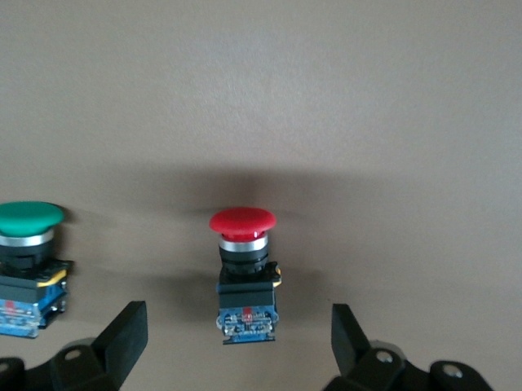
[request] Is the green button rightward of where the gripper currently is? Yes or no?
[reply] no
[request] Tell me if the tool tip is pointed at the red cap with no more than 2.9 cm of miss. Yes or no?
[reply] no
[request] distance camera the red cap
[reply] 17.8 cm
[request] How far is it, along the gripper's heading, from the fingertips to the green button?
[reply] 2.1 cm
